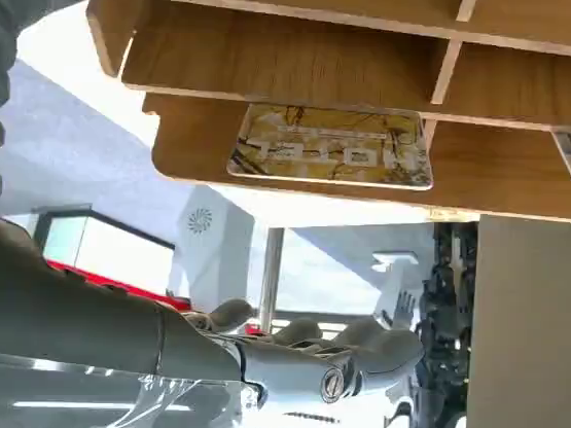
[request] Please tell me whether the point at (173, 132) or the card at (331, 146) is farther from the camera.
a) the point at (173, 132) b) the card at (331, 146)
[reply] a
